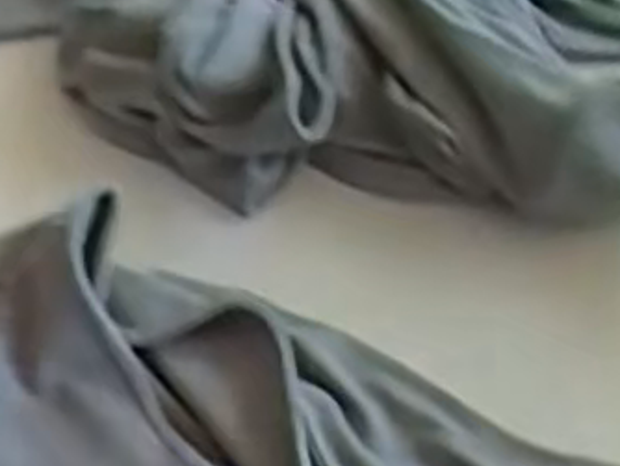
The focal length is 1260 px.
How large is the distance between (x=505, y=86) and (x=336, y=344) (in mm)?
183

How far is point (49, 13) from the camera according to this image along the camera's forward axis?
842mm

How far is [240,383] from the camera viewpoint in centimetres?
59.7

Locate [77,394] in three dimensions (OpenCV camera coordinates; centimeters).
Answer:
(-10.8, 7.5, 58.4)

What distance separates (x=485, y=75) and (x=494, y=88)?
10 millimetres

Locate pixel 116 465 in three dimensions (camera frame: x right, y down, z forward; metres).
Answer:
(-0.086, 0.103, 0.560)

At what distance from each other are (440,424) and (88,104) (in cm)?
30.6

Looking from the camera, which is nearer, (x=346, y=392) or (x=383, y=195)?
(x=346, y=392)

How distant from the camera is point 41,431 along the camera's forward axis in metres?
0.563

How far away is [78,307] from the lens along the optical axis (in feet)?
1.910

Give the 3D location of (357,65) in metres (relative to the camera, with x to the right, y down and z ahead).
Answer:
(0.028, -0.099, 0.747)

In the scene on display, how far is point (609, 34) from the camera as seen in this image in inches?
34.84

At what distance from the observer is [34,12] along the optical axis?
84.4 cm

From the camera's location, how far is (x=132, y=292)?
63.8 cm

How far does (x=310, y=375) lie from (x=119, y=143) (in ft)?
0.726

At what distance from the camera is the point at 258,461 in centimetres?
58.5

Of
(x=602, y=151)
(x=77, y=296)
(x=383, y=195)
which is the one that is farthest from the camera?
(x=383, y=195)

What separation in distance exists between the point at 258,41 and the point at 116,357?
0.225 metres

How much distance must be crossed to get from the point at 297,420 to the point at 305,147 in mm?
191

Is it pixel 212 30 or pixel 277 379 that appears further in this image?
pixel 212 30

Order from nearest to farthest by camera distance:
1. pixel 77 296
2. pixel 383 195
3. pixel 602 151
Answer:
pixel 77 296 → pixel 602 151 → pixel 383 195

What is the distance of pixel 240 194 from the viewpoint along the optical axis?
732 mm

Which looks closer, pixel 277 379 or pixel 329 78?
pixel 277 379
